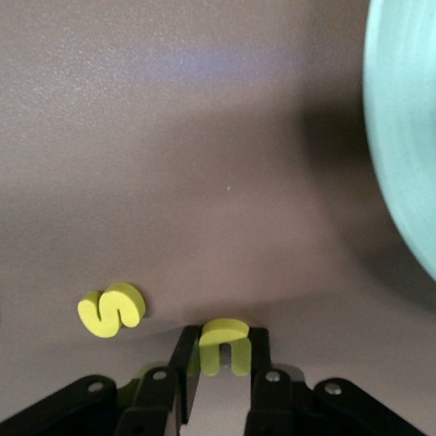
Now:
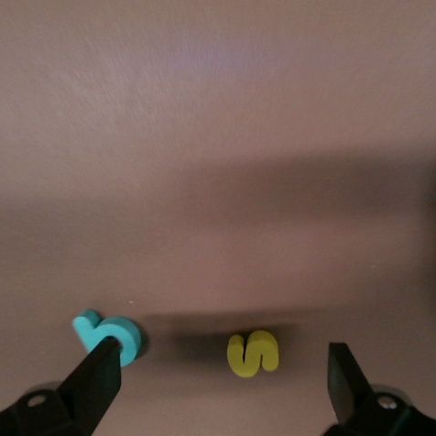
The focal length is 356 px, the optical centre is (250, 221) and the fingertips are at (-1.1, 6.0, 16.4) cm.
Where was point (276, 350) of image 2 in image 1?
[132, 302]
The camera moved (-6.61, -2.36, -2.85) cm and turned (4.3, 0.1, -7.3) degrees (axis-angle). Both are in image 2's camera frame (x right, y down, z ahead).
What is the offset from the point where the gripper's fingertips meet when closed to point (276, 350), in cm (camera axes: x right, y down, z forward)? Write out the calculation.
Same point in image 1: (132, 302)
Lens distortion: small
Without the rotation = (132, 302) rotated by (-4.3, -0.1, 7.3) degrees = (118, 314)
Parallax in x = 118 - 276 = -158 px
Pixels from centre = 118 - 250 = -132 px
Depth = (focal length · move right - pixels from centre · move ahead) / parallax = (356 · (-6.61) - (-132) · (-2.85)) / (-158) = (-2353.16 - 376.2) / (-158) = -2729.36 / (-158) = 17.3 cm
Right of the camera = (x - centre x) · depth / focal length = (276 - 250) · 17.3 / 356 = 1.3 cm
Down from the camera = (y - centre y) · depth / focal length = (350 - 221) · 17.3 / 356 = 6.3 cm
From the fingertips = (right, down, depth) - fingertips = (1.3, 6.3, 17.3) - (-1.1, 6.0, 16.4) = (2.4, 0.3, 0.9) cm
Would closing now pinch that exact spot? maybe
